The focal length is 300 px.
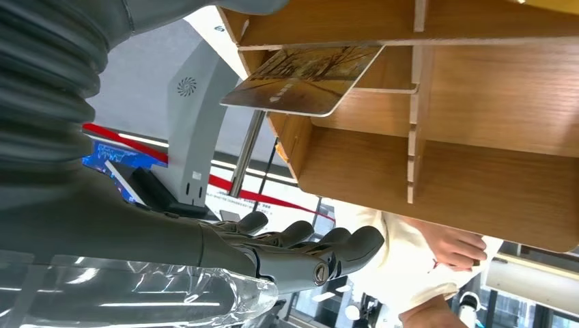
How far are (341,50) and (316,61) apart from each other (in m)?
0.01

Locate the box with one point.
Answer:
(492, 150)

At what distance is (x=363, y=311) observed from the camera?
182.4 cm

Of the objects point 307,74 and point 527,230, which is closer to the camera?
point 307,74

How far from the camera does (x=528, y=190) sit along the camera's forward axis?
0.627ft

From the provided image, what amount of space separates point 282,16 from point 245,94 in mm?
65

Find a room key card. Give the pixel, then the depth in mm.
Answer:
(304, 80), 125 mm

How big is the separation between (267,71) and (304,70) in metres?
0.02

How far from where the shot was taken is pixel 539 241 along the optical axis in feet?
0.59

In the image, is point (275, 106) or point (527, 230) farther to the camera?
point (527, 230)

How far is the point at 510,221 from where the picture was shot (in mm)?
190

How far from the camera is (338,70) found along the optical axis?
12.3 centimetres

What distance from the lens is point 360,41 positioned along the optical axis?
134 mm

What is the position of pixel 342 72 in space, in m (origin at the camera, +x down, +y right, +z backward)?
(-0.039, 0.022, -0.122)

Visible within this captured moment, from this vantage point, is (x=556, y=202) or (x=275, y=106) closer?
(x=275, y=106)

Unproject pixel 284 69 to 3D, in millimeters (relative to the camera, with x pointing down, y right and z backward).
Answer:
(-47, -2, -139)

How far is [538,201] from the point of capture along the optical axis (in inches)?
7.38

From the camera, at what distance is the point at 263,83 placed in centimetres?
13.3

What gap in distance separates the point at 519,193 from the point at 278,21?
189 millimetres
